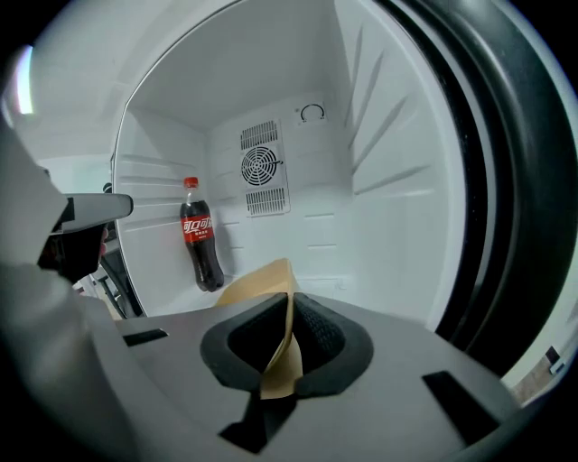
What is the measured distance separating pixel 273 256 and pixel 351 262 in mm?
163

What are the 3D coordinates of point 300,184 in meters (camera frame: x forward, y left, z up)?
(0.256, -0.021, 0.086)

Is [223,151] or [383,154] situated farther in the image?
[223,151]

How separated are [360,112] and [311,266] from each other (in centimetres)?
26.7

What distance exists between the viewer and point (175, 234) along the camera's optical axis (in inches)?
9.43

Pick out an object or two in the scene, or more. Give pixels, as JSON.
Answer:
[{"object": "tan kraft-paper container", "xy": [255, 282]}]

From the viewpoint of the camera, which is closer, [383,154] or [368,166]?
[383,154]

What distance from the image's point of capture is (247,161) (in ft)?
0.891

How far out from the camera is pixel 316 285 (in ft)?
0.895

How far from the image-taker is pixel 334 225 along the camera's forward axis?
0.826 ft

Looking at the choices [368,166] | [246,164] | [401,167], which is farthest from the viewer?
[246,164]

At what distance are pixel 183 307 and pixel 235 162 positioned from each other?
1.121 feet

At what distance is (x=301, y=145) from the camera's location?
0.242 meters

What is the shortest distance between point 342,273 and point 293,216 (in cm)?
15.4

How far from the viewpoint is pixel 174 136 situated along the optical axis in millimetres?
213

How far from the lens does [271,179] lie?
0.872 feet

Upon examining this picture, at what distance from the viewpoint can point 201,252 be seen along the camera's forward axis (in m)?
0.249

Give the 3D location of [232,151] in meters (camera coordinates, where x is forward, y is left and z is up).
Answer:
(0.276, 0.130, 0.180)
